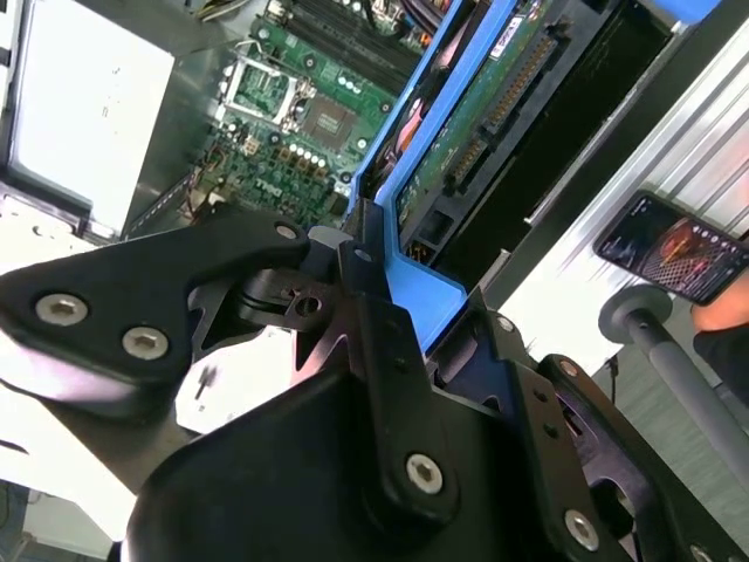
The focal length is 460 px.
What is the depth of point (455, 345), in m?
0.130
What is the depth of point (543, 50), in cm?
11.3
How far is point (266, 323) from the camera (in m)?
0.105
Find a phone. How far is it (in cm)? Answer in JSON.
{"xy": [653, 239], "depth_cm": 47.4}
